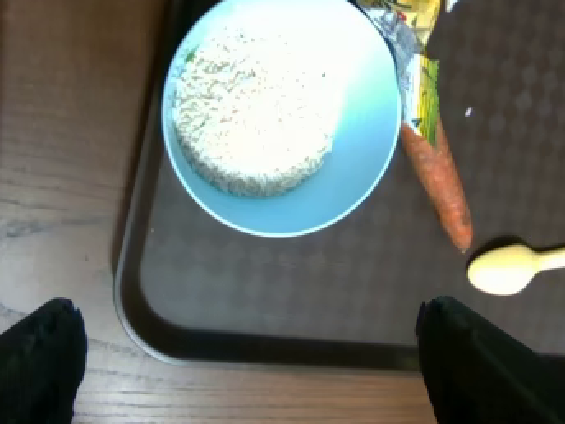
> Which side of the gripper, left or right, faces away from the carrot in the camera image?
Left.
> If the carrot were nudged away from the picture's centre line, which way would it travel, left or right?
Right.
